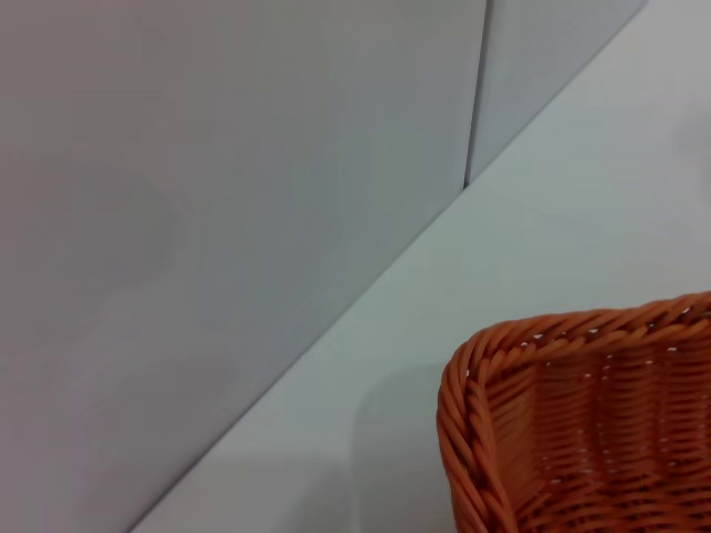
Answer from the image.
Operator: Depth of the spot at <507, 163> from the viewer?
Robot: About 0.393 metres.
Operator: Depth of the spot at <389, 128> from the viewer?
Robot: About 0.285 metres.
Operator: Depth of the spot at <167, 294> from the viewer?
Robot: About 0.224 metres.
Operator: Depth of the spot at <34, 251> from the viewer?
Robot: About 0.173 metres.
